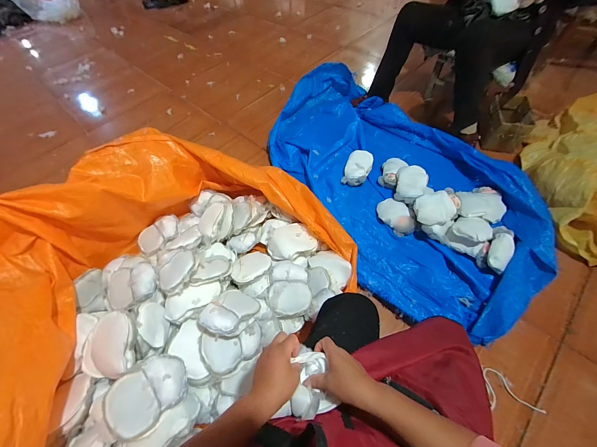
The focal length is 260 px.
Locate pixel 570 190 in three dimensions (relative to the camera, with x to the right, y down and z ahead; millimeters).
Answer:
(941, -116, 883)

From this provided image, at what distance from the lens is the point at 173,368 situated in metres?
0.667

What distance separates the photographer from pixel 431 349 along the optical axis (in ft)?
1.824

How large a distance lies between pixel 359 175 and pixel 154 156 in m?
0.818

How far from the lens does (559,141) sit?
3.065 ft

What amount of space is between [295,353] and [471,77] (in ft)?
4.210

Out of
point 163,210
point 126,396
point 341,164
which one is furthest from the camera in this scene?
point 341,164

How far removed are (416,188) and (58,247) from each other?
1.289m

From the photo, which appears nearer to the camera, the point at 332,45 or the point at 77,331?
the point at 77,331

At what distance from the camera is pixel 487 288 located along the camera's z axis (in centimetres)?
88.1

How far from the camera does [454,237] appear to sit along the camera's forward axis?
3.196 ft

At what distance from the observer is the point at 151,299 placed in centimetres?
84.4

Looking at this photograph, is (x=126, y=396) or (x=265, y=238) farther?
(x=265, y=238)

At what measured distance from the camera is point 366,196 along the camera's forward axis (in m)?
1.147

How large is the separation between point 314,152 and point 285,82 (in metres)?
0.680

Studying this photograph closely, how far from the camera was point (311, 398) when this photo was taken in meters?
0.428

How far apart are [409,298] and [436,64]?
3.671ft

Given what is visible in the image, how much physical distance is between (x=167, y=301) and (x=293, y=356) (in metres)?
0.525

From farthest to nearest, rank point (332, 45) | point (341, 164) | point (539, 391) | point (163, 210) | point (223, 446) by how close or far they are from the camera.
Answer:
point (332, 45)
point (341, 164)
point (163, 210)
point (539, 391)
point (223, 446)

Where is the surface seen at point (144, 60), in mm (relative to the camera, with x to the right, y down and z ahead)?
(-1163, -1234, 1925)

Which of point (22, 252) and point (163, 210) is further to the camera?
point (163, 210)

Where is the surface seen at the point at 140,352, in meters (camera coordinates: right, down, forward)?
(-0.446, 0.364, 0.720)

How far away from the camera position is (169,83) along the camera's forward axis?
1.744 m
